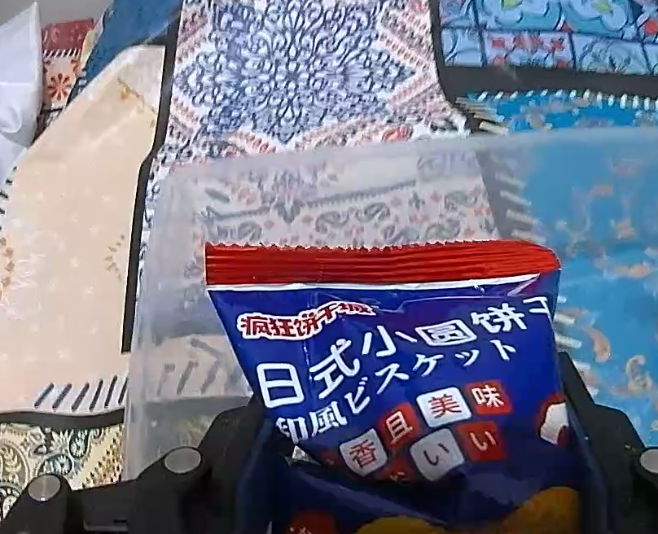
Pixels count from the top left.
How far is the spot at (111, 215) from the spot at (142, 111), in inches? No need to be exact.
approx. 3 in

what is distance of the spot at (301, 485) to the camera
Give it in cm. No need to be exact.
approx. 8 cm

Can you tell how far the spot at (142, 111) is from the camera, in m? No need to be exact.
approx. 0.28 m

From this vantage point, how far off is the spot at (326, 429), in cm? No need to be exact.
approx. 9 cm

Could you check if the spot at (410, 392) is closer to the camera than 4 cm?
no

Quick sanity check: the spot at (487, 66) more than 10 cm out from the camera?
yes

